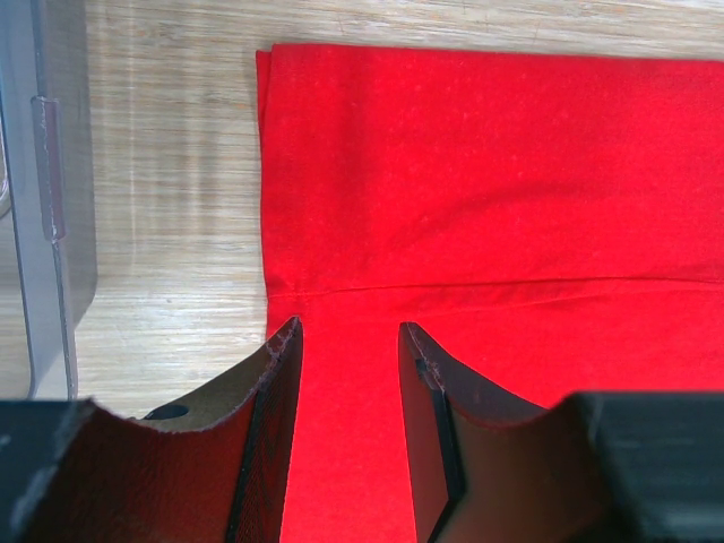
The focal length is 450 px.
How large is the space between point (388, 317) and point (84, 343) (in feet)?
0.513

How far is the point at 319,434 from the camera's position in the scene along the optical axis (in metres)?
0.260

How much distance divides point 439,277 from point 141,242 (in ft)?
0.487

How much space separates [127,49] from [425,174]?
0.141 meters

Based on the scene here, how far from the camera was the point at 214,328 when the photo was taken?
230 millimetres

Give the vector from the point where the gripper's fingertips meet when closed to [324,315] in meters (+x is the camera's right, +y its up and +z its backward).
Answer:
(-0.017, -0.003, -0.085)

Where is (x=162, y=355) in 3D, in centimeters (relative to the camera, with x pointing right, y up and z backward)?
(-10.5, -4.3, -23.1)

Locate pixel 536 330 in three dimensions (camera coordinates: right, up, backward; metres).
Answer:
(0.100, -0.033, -0.254)

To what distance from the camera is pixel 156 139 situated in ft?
0.644

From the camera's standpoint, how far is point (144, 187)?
20.2cm

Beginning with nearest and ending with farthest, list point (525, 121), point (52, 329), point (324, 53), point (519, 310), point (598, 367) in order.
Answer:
point (52, 329)
point (324, 53)
point (525, 121)
point (519, 310)
point (598, 367)

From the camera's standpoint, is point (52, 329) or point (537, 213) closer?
point (52, 329)

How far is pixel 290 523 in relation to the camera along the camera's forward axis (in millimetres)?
279

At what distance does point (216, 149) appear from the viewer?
20.1 cm

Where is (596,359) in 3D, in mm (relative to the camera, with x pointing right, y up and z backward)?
(141, -52, -267)

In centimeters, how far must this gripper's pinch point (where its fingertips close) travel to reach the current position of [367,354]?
10.1

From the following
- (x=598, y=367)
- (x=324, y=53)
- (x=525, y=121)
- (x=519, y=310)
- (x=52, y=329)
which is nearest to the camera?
(x=52, y=329)

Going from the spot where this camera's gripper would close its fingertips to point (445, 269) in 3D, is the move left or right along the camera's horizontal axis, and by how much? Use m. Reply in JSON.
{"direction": "right", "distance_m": 0.046}

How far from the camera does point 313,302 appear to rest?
230 mm

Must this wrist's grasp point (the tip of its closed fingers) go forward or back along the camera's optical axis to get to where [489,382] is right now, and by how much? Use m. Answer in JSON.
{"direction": "back", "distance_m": 0.057}

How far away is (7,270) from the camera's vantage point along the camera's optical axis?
0.205 metres

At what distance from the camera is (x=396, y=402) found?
0.260 m

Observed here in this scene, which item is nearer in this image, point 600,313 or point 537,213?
point 537,213

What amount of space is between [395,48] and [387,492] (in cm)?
25.4

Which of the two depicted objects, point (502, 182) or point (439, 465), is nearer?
point (439, 465)

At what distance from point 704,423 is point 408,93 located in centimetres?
19.3

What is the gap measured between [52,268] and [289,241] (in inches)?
4.43
